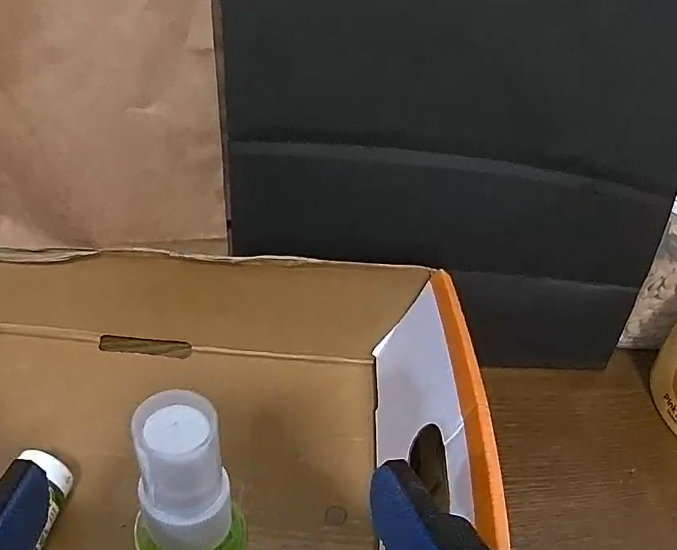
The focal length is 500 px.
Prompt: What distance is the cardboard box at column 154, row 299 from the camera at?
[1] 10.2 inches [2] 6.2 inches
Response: [1]

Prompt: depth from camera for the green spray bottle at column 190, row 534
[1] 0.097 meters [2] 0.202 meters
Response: [1]

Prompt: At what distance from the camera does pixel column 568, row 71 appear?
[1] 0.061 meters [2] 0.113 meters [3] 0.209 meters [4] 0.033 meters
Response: [3]

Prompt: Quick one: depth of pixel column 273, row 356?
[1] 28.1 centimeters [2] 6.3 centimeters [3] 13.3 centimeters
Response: [1]

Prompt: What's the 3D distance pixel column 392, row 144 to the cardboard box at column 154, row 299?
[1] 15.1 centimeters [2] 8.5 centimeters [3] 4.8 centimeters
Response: [1]

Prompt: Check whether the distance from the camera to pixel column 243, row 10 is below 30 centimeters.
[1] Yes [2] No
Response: [1]

